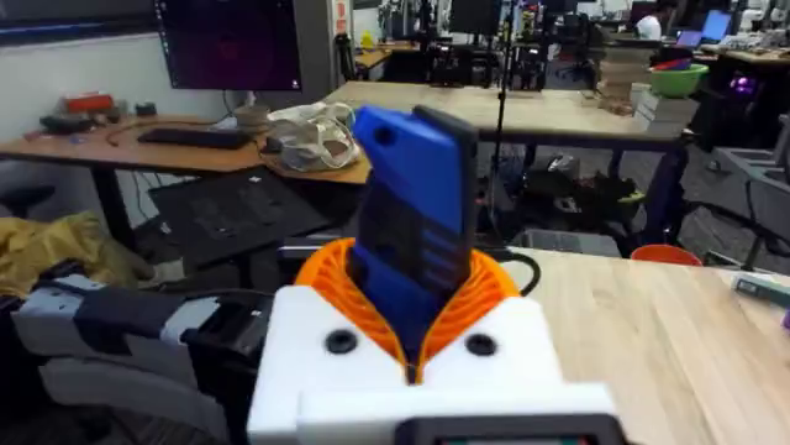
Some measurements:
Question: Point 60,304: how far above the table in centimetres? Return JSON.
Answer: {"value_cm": 21.6}

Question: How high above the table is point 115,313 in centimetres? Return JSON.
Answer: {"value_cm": 21.5}

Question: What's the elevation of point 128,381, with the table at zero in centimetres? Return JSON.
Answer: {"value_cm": 14.5}

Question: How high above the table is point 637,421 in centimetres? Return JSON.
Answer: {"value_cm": 0.0}

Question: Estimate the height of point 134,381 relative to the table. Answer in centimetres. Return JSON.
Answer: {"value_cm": 14.7}

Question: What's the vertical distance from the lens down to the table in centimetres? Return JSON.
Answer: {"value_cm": 45.2}

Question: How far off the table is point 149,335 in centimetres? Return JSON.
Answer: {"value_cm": 20.6}

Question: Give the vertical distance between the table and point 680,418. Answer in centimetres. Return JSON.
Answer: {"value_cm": 0.0}

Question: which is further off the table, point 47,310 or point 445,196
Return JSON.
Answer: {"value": "point 445,196"}

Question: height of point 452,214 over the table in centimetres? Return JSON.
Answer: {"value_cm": 39.7}

